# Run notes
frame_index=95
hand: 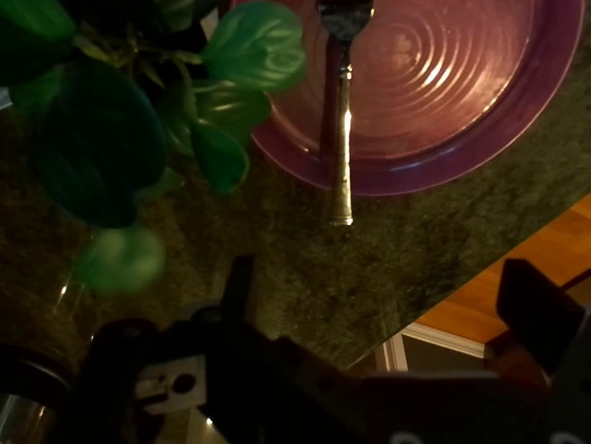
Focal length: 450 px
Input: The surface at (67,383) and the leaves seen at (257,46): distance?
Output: approx. 51.4 centimeters
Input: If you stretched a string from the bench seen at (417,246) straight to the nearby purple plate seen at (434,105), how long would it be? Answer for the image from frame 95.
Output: approx. 13.8 centimeters
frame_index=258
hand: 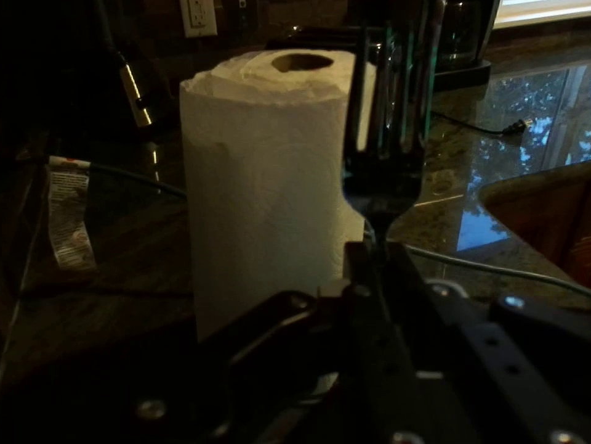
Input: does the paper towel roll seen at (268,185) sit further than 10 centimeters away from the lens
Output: yes
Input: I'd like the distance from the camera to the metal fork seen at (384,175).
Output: approx. 15.4 centimeters
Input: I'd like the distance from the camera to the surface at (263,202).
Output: approx. 29.1 centimeters
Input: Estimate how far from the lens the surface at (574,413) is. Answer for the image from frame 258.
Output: approx. 7.5 centimeters
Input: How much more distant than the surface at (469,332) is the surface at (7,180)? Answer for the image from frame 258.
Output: approx. 49.0 centimeters
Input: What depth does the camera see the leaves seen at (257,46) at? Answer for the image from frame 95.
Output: approx. 15.6 centimeters
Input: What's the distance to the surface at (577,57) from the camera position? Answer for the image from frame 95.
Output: approx. 26.5 centimeters
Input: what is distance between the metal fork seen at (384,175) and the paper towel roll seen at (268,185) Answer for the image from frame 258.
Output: approx. 13.8 centimeters
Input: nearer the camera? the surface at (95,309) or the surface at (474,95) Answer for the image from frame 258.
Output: the surface at (95,309)
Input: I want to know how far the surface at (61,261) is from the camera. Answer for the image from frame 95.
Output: approx. 39.1 centimeters
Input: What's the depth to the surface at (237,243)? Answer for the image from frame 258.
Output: approx. 31.5 centimeters
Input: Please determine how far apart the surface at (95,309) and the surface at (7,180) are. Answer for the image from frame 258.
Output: approx. 22.3 centimeters
